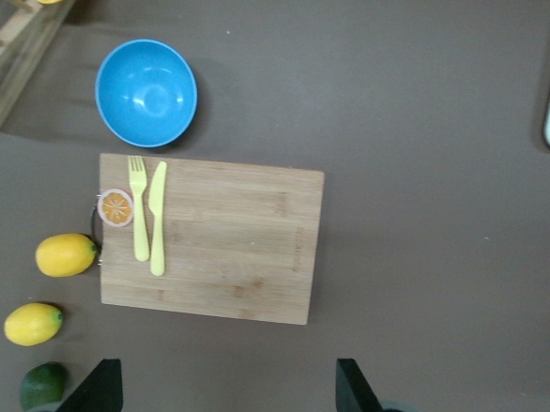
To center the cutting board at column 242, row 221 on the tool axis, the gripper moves 0.2 inches left and 1.6 inches up.
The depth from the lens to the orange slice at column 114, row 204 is 21.6 inches.
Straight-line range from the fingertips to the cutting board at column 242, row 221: 15.3 inches.
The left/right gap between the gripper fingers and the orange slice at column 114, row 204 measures 7.8 inches left.
